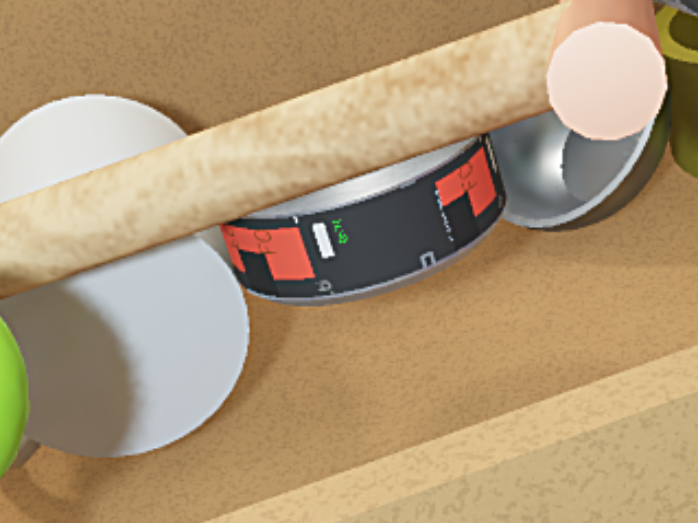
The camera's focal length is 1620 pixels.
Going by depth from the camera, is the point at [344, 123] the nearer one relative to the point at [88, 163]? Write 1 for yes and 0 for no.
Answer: 1
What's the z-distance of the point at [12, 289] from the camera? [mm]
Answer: 447
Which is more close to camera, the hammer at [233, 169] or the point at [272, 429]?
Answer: hammer at [233, 169]
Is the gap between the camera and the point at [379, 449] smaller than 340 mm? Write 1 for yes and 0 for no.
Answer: 0
